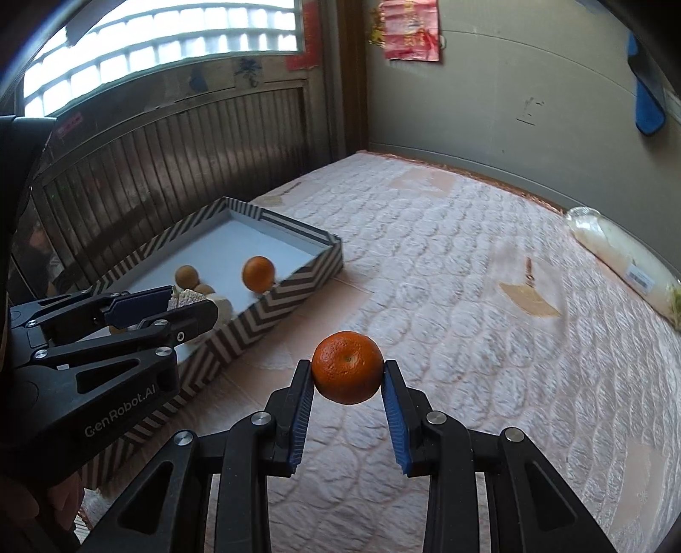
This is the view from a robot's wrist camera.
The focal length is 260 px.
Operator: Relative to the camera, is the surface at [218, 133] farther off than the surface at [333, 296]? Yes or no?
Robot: yes
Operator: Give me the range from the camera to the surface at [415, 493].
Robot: 119 mm, roughly.
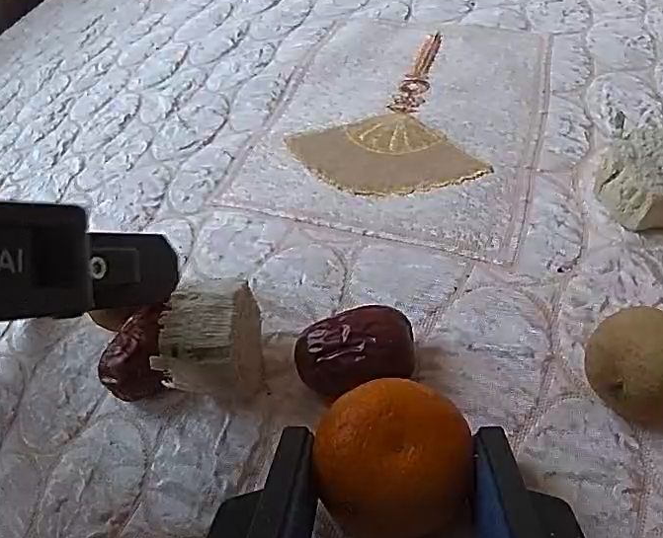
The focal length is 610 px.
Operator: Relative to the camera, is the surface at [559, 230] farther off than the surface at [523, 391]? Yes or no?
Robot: yes
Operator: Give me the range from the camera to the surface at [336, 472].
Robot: 107 mm, roughly.
